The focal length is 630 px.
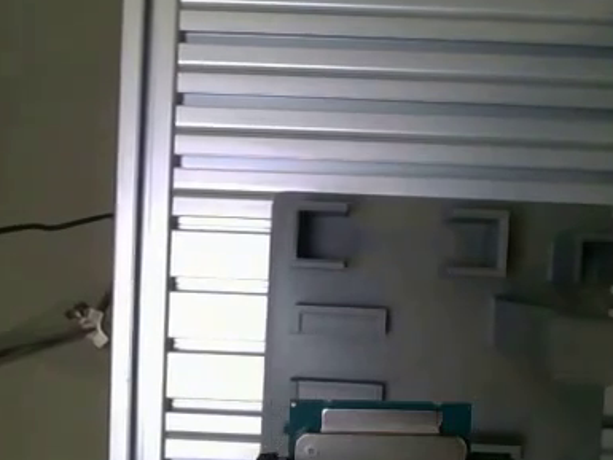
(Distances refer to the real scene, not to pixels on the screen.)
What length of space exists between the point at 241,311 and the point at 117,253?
8.8 centimetres

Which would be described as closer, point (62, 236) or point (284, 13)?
point (284, 13)

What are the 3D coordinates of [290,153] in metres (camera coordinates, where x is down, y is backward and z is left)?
(-0.048, -0.410, 0.010)

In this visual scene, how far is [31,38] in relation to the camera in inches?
50.18

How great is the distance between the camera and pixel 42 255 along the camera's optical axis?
49.12 inches

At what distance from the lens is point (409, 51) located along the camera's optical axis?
1.342 feet

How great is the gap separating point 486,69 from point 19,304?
43.58 inches

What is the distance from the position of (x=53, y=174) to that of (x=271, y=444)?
1.01 m

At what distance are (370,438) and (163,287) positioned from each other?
0.919 ft

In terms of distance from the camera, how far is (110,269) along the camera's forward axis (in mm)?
1242

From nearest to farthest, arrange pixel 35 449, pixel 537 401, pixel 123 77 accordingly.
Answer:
pixel 537 401 < pixel 123 77 < pixel 35 449

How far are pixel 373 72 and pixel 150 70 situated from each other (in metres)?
0.14

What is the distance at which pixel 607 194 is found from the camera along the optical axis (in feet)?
1.30

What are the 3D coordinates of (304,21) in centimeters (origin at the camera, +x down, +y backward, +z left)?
(-13.2, -41.4, 0.1)

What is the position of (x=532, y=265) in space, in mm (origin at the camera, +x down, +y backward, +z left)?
(22, -392, -143)

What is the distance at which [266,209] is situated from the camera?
408 millimetres

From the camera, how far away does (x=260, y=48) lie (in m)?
0.41

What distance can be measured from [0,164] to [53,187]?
113mm

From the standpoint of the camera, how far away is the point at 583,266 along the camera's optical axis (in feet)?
1.23

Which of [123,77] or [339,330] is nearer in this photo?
[339,330]

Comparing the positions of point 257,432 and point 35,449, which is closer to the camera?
point 257,432

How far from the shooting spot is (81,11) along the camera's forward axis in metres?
1.27

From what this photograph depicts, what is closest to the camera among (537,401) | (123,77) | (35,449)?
(537,401)
